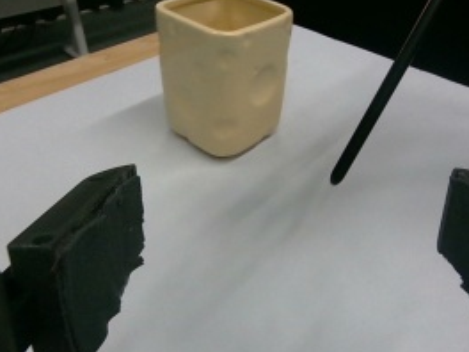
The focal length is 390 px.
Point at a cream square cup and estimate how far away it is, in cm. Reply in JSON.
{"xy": [222, 79], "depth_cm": 27.1}
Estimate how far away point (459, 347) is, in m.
0.218
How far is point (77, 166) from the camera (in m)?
0.311
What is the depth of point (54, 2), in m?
1.566
